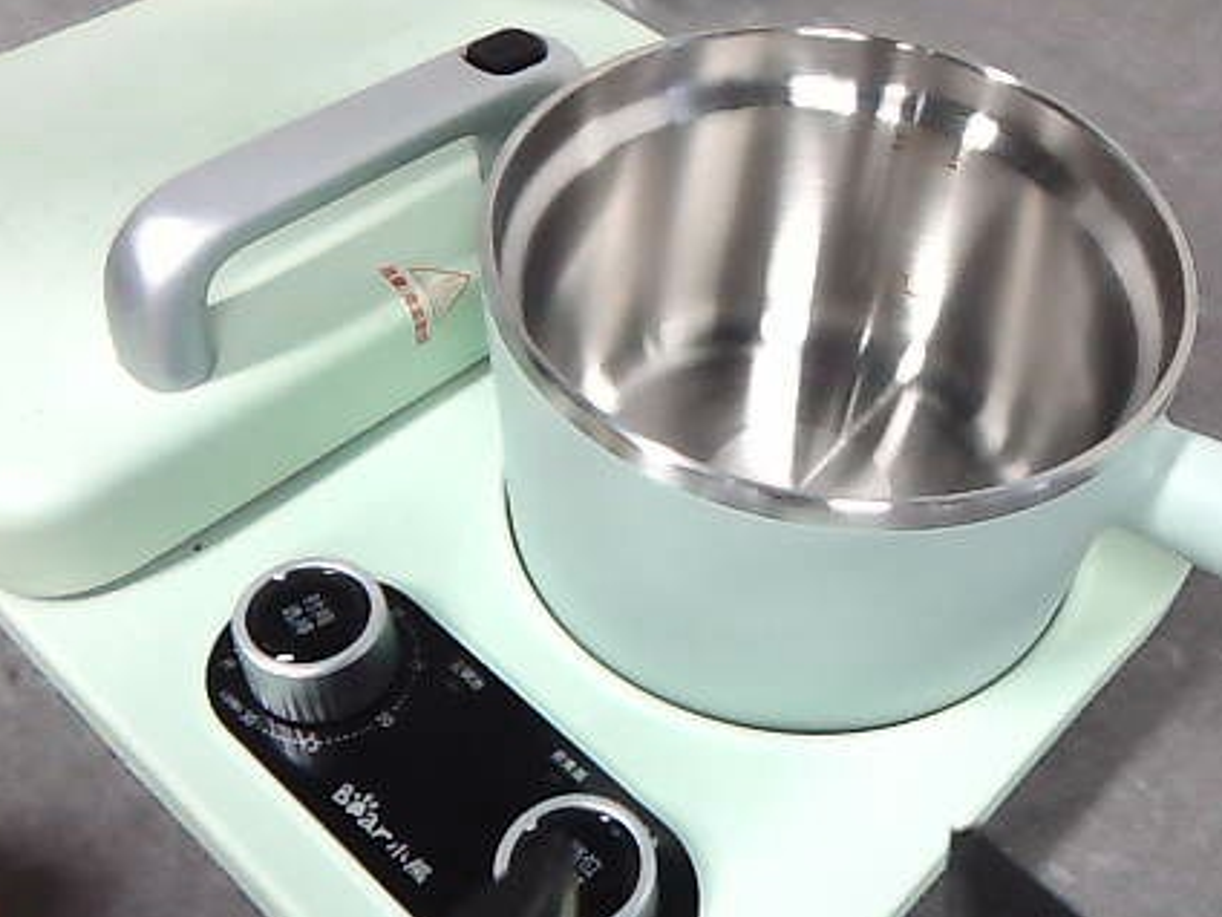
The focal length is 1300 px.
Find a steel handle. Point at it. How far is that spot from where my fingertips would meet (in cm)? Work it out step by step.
Where the fingertips would meet: at (768, 878), depth: about 12.3 cm
Steel handle: at (468, 93), depth: about 32.8 cm
Forward = object depth - fingertip depth = 32.8 - 12.3 = 20.5 cm
Right of the fingertips: about -7.4 cm
Down from the fingertips: about -14.8 cm
Straight-line distance = sqrt(forward^2 + right^2 + down^2) = sqrt(20.5^2 + (-7.4)^2 + (-14.8)^2) = 26.3 cm
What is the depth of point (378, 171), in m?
0.31
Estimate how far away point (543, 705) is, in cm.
30.5
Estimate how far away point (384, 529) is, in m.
0.33
